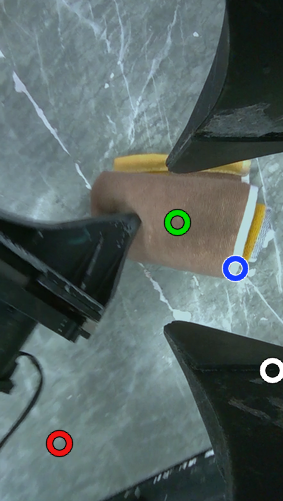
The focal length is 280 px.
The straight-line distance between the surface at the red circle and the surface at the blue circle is 11.1 inches.
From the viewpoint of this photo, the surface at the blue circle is 8.3 inches away.
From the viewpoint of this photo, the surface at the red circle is 12.5 inches away.
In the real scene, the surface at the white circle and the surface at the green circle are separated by 5.0 inches, point to point.
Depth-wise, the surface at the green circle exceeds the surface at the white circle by 4.3 inches.
